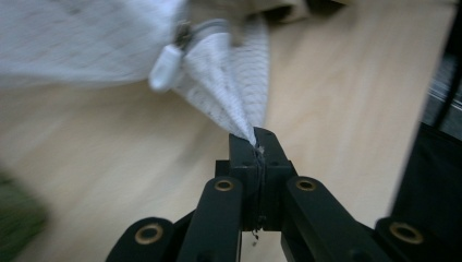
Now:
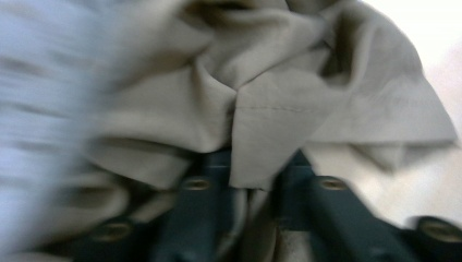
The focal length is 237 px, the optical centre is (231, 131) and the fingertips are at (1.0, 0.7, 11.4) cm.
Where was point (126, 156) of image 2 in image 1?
[200, 10]
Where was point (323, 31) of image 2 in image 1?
out of view
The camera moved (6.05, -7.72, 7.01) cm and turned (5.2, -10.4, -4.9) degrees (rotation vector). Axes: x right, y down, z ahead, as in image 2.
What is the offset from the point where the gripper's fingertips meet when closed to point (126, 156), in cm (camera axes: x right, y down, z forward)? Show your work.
Match in image 1: (200, 10)
Lens distortion: small
Corrected for the turn = (200, 10) rotated by (-5.2, 10.4, 4.9) degrees = (253, 36)
Disparity in x = 253 − 126 = 127 px
Pixels from centre = 253 − 231 = 22 px
Depth = (focal length × move right − pixels from centre × move ahead) / disparity = (237 × 6.05 − 22 × 7.01) / 127 = (1433.85 − 154.22) / 127 = 1279.63 / 127 = 10.1 cm
Right of the camera = (x − centre x) × depth / focal length = (126 − 231) × 10.1 / 237 = -4.5 cm
Down from the camera = (y − centre y) × depth / focal length = (156 − 131) × 10.1 / 237 = 1.1 cm
Offset = (right, down, depth) − fingertips = (-4.5, 1.1, 10.1) − (1.0, 0.7, 11.4) = (-5.5, 0.4, -1.3) cm
Between the fingers? no
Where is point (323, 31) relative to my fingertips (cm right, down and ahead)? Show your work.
Match in image 1: out of view, so can't triangulate
Depth ≈ 12.3 cm
Right of the camera = (x − centre x) × depth / focal length = (323 − 231) × 12.3 / 237 = 4.8 cm
Down from the camera = (y − centre y) × depth / focal length = (31 − 131) × 12.3 / 237 = -5.2 cm
Offset = (right, down, depth) − fingertips = (4.8, -5.2, 12.3) − (1.0, 0.7, 11.4) = (3.8, -5.9, 0.9) cm
Between the fingers? no
